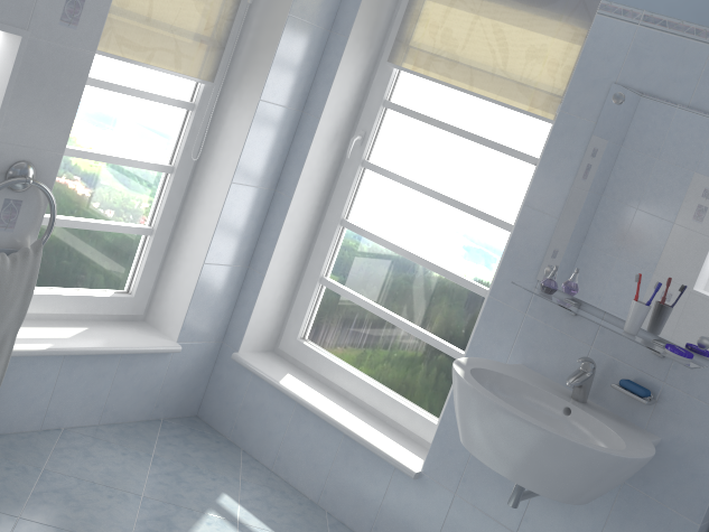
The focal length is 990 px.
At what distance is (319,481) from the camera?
12.3 ft

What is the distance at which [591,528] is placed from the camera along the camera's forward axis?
3111mm

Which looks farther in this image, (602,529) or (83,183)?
(83,183)

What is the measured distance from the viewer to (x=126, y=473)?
11.4 feet

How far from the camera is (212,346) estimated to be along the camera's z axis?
407 cm

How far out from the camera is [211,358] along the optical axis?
409 centimetres

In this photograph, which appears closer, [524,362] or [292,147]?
[524,362]

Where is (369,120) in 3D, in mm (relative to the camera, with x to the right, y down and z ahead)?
(59, -584, 3957)

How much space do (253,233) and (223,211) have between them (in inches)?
8.6

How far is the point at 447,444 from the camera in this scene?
3440mm

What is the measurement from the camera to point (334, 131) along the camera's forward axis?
395cm

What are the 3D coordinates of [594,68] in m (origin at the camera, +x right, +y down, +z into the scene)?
(0.78, -0.64, 3.18)

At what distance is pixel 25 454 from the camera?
337 cm

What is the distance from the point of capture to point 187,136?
3776 mm

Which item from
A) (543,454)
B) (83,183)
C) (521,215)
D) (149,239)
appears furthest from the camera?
(149,239)

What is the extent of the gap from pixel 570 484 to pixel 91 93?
2021 millimetres

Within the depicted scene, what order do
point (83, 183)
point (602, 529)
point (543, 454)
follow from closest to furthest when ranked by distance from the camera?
point (543, 454) → point (602, 529) → point (83, 183)

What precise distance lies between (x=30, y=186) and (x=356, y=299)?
138 cm

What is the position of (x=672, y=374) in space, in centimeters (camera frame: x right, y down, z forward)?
(96, 33, 298)

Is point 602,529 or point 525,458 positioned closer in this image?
point 525,458

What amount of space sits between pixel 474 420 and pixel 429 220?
1.13 meters

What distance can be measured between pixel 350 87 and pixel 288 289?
870 mm

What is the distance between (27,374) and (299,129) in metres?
1.37
